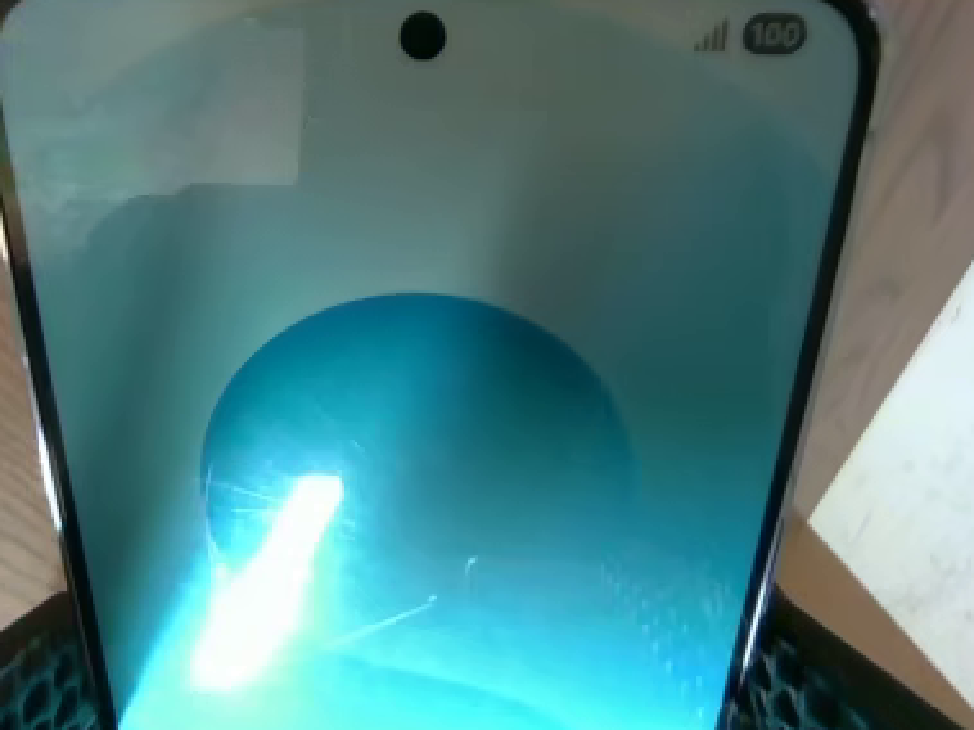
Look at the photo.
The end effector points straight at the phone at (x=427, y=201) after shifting 0.003 m to the right and 0.053 m up.
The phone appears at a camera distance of 0.068 m.
